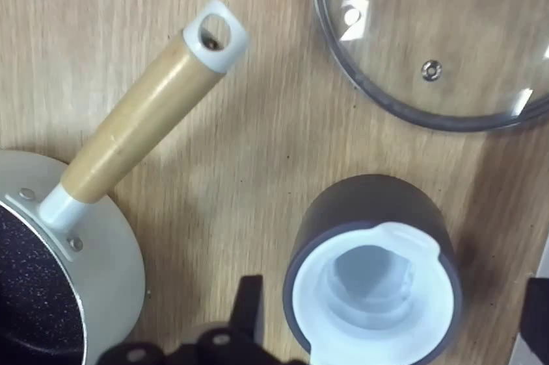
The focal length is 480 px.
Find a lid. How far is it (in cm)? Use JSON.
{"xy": [373, 284], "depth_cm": 29.2}
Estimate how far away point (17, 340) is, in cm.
37.4
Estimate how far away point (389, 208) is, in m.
0.246
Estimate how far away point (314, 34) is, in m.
0.282
